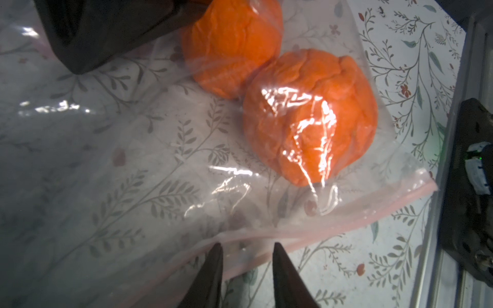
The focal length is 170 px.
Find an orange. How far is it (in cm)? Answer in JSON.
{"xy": [310, 116], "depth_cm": 8.7}
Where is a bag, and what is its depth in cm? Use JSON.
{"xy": [136, 179], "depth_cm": 10.2}
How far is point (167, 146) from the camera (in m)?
0.111
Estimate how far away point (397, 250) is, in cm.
14.4
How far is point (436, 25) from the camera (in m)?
0.256
